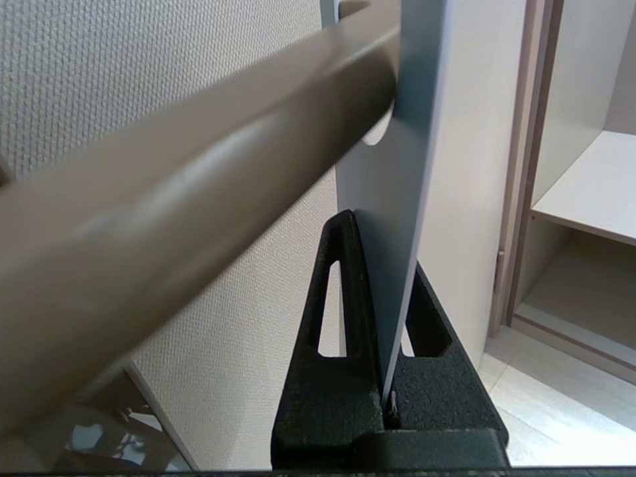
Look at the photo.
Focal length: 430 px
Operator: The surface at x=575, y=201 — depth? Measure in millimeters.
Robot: 936 mm.
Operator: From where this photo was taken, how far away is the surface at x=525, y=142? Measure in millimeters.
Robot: 828 mm.
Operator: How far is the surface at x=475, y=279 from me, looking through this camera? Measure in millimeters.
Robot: 846 mm.
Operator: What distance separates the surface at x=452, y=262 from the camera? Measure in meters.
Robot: 0.696 m.
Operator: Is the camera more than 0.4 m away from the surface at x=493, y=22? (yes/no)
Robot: Yes.
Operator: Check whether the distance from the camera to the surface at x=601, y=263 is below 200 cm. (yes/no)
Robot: Yes.
